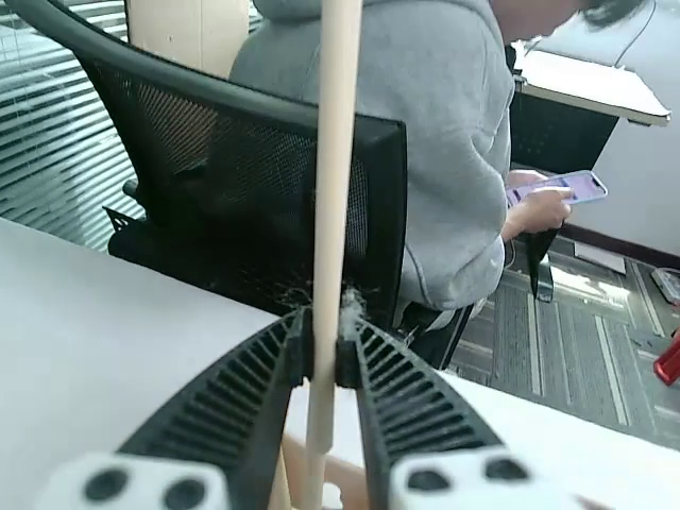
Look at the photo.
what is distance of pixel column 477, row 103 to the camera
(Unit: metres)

It's 0.499 m away.

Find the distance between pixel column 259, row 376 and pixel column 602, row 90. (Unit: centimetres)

Roughly 171.7 cm.

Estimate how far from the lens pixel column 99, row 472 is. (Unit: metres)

It's roughly 0.075 m from the lens.

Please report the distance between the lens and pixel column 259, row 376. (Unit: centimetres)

I'd say 10.6 cm.

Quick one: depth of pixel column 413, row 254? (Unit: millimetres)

548 mm.

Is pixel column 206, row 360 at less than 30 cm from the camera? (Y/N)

N

